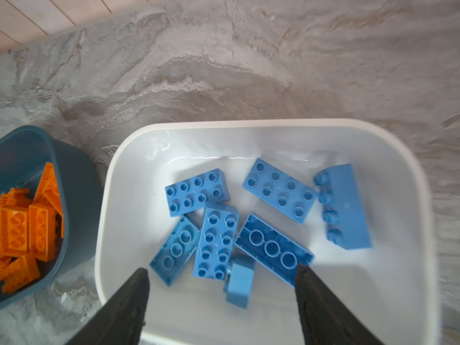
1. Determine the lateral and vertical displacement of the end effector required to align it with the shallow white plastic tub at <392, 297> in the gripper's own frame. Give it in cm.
In gripper coordinates, pointing the fingers straight at the shallow white plastic tub at <392, 297> calls for a shift of 12.5 cm to the right and 5.3 cm down.
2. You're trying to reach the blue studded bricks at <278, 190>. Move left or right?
Aligning the TCP with the blue studded bricks at <278, 190> requires a shift to the right.
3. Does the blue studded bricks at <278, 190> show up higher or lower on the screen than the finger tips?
In the picture, the blue studded bricks at <278, 190> appears higher than the finger tips.
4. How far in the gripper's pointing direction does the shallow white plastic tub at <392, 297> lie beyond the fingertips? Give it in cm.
Ignoring sideways offset, the shallow white plastic tub at <392, 297> is ahead of the fingertips along the approach axis by 2.2 cm.
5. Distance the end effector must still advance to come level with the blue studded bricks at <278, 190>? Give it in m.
The approach depth from the fingertips to the blue studded bricks at <278, 190> is about 0.094 m.
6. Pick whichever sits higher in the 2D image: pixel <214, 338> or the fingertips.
The fingertips are higher in the 2D image.
